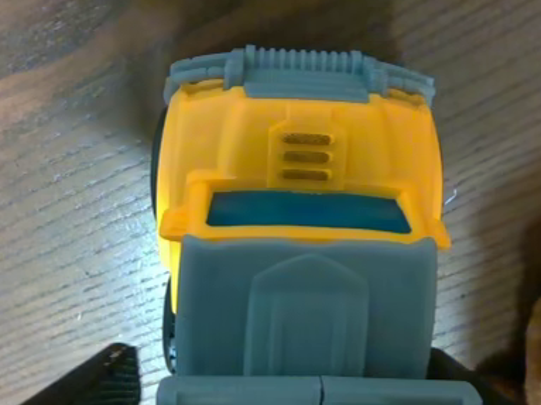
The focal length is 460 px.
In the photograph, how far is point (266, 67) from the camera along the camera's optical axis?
0.092 meters

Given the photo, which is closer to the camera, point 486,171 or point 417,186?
point 417,186

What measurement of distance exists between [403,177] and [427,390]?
0.035 metres

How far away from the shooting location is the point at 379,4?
0.112 meters

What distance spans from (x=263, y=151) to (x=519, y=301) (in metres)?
0.112

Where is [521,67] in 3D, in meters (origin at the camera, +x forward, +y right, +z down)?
(0.118, 0.065, -0.035)

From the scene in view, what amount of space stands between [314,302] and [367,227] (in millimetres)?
15

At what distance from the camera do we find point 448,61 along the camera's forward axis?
0.117 metres

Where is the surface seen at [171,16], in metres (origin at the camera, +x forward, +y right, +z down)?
(0.113, -0.024, -0.046)

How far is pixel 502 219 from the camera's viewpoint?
135 mm

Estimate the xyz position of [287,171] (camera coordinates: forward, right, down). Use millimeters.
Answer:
(80, 3, -5)

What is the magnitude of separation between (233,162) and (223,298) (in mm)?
24

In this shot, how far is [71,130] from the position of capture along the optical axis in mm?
124

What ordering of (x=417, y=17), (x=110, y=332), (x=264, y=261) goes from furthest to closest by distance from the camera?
(x=110, y=332)
(x=417, y=17)
(x=264, y=261)

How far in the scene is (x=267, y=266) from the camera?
0.069 m

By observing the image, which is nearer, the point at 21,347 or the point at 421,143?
the point at 421,143

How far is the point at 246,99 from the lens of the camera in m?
0.082

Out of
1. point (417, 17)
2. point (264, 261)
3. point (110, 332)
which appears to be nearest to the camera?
point (264, 261)

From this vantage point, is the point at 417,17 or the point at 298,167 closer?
the point at 298,167

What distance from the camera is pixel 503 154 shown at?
127mm

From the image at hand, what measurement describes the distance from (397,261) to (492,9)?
79 millimetres

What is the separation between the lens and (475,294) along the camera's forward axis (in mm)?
145
